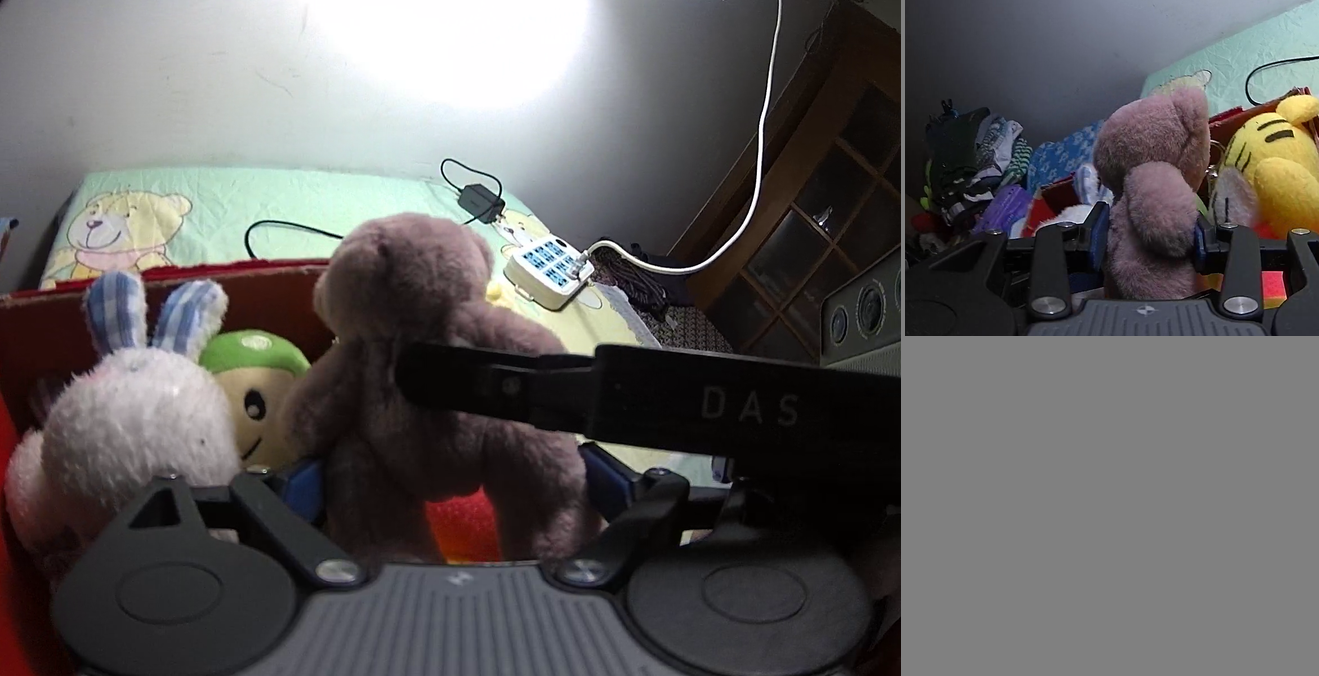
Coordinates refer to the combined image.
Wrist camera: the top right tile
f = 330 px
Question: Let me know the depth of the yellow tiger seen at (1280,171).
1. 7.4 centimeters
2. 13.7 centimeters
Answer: 2

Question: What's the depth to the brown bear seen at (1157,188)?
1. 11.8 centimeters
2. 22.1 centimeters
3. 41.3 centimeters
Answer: 1

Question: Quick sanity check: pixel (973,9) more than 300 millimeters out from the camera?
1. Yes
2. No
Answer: 1

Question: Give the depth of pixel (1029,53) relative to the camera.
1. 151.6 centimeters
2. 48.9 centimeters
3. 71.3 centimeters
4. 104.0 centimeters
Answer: 3

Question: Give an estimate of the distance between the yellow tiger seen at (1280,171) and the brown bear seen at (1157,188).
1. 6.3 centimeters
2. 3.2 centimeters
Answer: 1

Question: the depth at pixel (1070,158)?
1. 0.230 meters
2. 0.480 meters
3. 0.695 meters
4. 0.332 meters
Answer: 3

